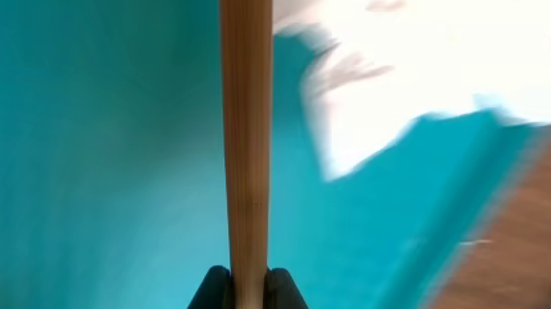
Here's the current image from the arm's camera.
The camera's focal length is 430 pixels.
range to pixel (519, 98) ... 7.3 inches
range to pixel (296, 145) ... 8.7 inches
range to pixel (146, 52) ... 7.7 inches
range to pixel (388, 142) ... 8.5 inches
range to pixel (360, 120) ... 7.7 inches
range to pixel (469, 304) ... 11.3 inches
